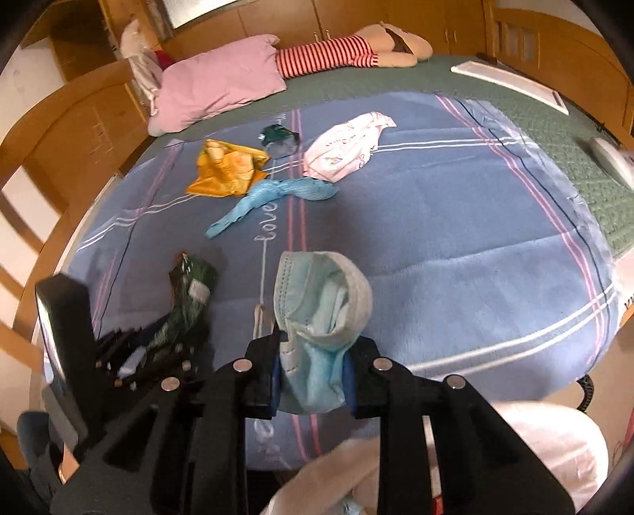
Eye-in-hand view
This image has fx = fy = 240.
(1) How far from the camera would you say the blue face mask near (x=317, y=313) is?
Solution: Seen from the camera, the blue face mask near (x=317, y=313) lies at a depth of 97 mm.
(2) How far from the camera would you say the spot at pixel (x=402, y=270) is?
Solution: Seen from the camera, the spot at pixel (x=402, y=270) lies at a depth of 212 mm.
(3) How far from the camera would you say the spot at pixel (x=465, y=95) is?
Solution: Seen from the camera, the spot at pixel (x=465, y=95) lies at a depth of 455 mm.
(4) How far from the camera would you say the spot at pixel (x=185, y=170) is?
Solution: Seen from the camera, the spot at pixel (x=185, y=170) lies at a depth of 462 mm.
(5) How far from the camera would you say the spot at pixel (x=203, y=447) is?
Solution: Seen from the camera, the spot at pixel (x=203, y=447) lies at a depth of 40 mm.
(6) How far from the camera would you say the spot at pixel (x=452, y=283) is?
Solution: Seen from the camera, the spot at pixel (x=452, y=283) lies at a depth of 193 mm.
